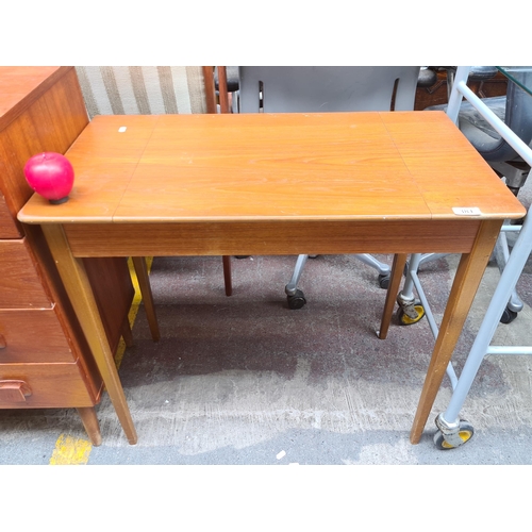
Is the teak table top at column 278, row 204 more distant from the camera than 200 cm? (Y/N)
N
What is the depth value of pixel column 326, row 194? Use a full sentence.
The estimated depth of pixel column 326, row 194 from the camera is 106.5 cm.
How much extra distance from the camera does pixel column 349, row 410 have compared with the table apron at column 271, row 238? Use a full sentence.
The depth of pixel column 349, row 410 exceeds that of the table apron at column 271, row 238 by 39.5 cm.
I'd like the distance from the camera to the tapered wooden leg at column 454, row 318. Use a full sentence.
From where the picture was taken, the tapered wooden leg at column 454, row 318 is about 117.2 cm away.
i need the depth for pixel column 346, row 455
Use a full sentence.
The camera is separated from pixel column 346, row 455 by 137.3 cm.
